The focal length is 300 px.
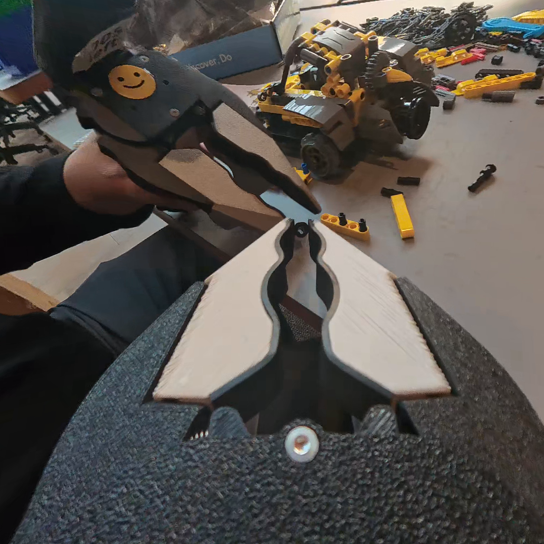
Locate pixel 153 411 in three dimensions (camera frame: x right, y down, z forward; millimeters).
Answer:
(-23, 28, 65)

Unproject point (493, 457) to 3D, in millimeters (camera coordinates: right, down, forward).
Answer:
(40, 33, 52)

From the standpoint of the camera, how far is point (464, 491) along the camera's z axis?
45 mm

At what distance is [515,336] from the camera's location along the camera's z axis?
0.132m

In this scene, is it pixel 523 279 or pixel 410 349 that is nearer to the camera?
pixel 410 349

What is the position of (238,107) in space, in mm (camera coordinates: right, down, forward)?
(-23, -119, 211)

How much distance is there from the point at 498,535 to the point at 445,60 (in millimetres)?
405

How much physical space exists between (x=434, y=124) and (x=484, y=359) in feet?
0.837

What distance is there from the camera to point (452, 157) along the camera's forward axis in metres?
0.215

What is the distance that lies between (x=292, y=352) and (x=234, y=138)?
0.149 m

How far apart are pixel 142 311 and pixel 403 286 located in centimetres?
37.8

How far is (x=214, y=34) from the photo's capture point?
499mm

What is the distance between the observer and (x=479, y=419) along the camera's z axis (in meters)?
0.057

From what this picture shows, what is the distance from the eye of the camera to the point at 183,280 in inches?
17.97

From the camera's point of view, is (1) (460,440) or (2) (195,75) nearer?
(1) (460,440)

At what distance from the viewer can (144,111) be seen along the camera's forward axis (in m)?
0.187

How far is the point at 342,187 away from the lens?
0.240 meters

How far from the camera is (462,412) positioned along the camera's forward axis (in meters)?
0.059

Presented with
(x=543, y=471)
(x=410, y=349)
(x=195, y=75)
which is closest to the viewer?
(x=543, y=471)

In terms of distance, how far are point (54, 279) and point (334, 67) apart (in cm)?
186.8

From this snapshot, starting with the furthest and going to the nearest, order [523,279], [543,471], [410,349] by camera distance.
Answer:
[523,279] → [410,349] → [543,471]
